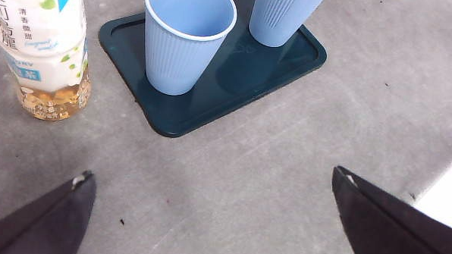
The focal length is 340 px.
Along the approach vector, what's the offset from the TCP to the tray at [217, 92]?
26.8 cm.

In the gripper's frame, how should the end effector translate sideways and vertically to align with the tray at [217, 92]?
0.1 cm to the right and 6.4 cm down.

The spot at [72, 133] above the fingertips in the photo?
Yes.

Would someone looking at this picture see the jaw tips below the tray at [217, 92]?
Yes.

